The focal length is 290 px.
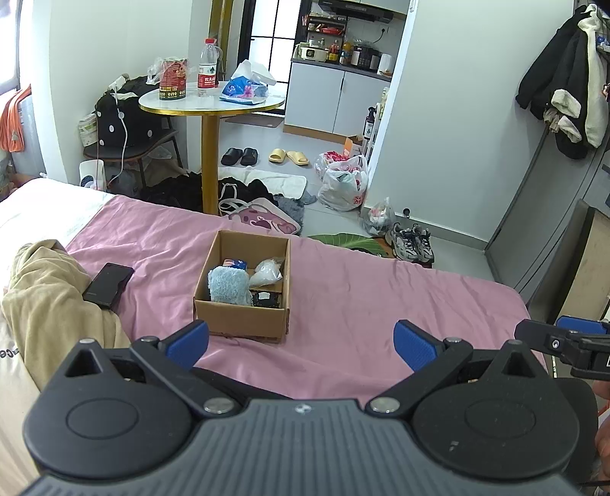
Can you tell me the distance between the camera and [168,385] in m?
0.07

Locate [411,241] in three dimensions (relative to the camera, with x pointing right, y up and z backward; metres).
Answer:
(0.575, 0.070, -1.419)

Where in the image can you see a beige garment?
(50, 298)

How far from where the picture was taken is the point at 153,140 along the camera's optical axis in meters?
1.18

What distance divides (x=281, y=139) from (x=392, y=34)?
164.0 cm

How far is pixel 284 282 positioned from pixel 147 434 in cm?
49.2

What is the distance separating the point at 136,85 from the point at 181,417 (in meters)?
1.47

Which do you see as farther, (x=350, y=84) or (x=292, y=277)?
(x=350, y=84)

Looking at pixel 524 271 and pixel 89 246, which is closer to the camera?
pixel 89 246

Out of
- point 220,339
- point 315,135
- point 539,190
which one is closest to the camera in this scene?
point 220,339

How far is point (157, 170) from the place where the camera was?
1.48 meters

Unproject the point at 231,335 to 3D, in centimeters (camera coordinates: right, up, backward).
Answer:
(-12.4, -14.0, -47.4)

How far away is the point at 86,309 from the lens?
1.221 feet

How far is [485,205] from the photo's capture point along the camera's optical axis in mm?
1458

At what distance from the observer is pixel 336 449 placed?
0.05m

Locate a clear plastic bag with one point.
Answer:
(269, 271)

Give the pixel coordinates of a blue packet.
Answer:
(235,263)

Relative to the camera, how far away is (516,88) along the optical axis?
95.4cm

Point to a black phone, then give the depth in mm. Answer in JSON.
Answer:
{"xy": [109, 281], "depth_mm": 504}

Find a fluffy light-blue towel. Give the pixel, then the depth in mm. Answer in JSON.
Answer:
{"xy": [229, 286], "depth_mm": 426}

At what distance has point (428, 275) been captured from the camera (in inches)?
27.17

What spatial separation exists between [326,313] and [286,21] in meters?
3.06

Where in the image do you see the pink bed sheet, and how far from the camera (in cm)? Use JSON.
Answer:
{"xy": [362, 305], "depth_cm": 59.2}
